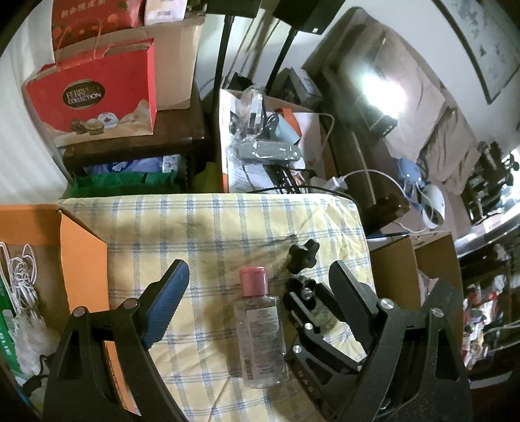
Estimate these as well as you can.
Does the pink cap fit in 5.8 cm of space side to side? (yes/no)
yes
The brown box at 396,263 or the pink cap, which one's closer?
the pink cap
